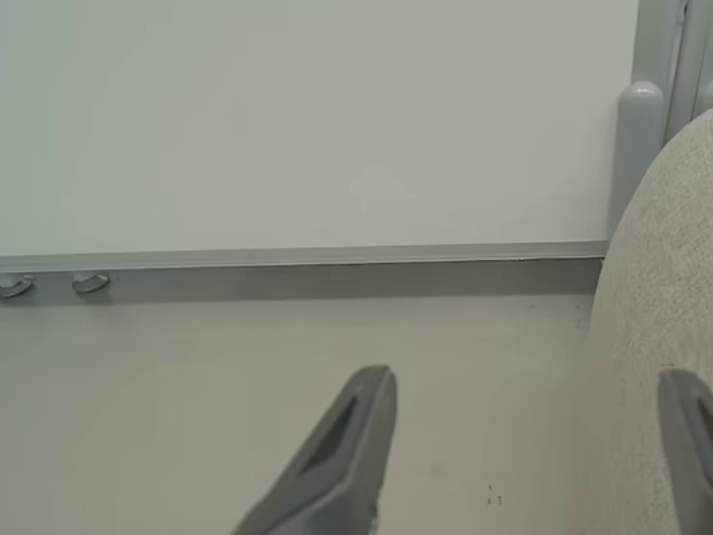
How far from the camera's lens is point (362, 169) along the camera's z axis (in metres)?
0.624

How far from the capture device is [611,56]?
0.524 m

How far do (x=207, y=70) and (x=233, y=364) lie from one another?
268 mm

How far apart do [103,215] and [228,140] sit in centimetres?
16.0

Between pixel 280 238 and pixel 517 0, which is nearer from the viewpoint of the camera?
pixel 517 0

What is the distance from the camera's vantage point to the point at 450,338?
0.652 metres

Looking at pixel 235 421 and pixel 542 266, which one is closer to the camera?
pixel 235 421

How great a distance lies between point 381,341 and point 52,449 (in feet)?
0.991

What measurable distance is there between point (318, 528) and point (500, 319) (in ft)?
1.968

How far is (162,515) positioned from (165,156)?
0.313 metres

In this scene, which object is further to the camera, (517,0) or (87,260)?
(87,260)

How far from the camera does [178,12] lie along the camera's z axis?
0.572 m

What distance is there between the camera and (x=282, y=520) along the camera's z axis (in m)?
0.079

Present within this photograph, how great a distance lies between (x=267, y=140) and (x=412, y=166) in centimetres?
12.9

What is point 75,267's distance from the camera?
0.748 m

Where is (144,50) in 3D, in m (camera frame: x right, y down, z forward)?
(-0.166, -0.173, 0.595)

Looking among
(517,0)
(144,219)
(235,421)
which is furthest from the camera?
(144,219)

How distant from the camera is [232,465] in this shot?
1.874 ft

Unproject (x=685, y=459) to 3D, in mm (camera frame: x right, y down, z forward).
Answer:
(45, 26, 82)

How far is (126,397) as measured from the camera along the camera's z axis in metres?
0.662

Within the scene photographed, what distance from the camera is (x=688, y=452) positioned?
0.266 ft

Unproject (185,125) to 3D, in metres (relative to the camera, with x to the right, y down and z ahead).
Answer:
(-0.143, -0.121, 0.628)

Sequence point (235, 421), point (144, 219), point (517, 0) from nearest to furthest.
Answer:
point (517, 0) → point (235, 421) → point (144, 219)
